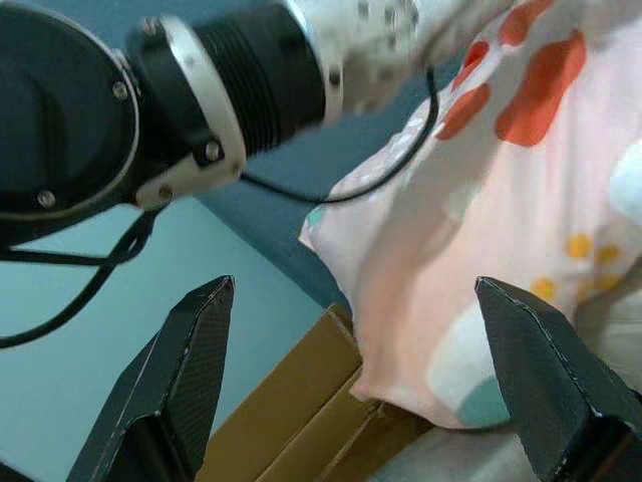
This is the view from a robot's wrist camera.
Between the surface at (x=245, y=137) and the surface at (x=614, y=216), the greater distance from the camera belongs to the surface at (x=614, y=216).
Comparing how far the surface at (x=80, y=199) and the surface at (x=461, y=40) are from the camera, the nearer is the surface at (x=80, y=199).
Judging by eye, the surface at (x=426, y=44) is 18 centimeters from the camera.
The real-world distance between the surface at (x=245, y=137) and the surface at (x=614, y=216) is approximately 17 centimeters.
A straight line from the surface at (x=426, y=44) to the surface at (x=454, y=179) would be 10 centimeters long.
